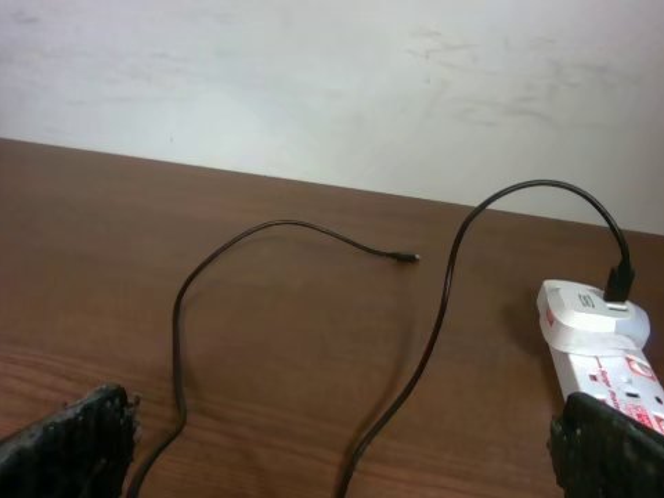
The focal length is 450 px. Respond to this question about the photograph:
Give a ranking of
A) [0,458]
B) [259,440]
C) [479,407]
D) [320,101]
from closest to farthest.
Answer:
1. [0,458]
2. [259,440]
3. [479,407]
4. [320,101]

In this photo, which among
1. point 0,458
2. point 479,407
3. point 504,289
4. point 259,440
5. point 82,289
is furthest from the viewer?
point 504,289

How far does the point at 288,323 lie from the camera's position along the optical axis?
14.85 inches

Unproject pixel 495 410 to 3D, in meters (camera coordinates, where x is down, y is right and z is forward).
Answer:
(0.113, 0.115, 0.310)

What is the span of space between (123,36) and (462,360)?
57.6 centimetres

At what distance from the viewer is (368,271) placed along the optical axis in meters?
0.45

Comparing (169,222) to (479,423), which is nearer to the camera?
(479,423)

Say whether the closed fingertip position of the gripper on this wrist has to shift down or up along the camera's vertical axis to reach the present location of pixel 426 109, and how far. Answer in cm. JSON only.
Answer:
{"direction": "up", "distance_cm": 21.0}

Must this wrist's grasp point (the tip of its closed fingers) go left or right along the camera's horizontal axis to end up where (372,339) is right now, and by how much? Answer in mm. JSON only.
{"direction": "right", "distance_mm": 30}

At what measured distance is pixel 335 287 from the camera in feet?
1.40

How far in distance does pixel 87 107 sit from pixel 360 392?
1.907 feet

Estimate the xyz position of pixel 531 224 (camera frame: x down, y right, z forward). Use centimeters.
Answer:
(-3.1, 26.1, 57.4)

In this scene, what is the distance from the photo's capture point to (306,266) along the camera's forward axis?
45.3 cm

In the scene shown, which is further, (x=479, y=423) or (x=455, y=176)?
(x=455, y=176)

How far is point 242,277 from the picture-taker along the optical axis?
1.408 ft

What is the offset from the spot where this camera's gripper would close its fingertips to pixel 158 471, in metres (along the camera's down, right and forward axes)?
(0.092, -0.102, 0.164)

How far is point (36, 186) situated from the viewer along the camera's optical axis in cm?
56.9

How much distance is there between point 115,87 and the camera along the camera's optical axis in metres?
0.63

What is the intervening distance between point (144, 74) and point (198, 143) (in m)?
0.11

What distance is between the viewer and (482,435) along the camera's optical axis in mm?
291

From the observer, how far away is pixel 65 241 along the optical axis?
0.47 meters

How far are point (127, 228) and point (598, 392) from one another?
46.2cm

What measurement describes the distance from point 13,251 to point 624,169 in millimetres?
692

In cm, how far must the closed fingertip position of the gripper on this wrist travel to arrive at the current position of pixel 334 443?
20.4

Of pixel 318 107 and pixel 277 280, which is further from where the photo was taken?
pixel 318 107

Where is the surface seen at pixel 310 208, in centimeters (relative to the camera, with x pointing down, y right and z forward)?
(-5.1, -2.6, 56.8)

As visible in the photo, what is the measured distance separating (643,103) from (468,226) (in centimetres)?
24.7
